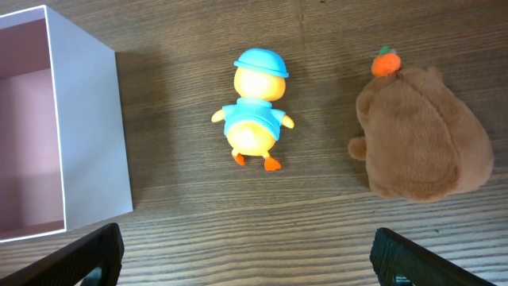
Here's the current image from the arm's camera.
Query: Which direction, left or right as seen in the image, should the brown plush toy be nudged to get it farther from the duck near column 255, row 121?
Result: Right
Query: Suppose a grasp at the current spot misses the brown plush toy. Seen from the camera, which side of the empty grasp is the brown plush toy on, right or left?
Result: Right
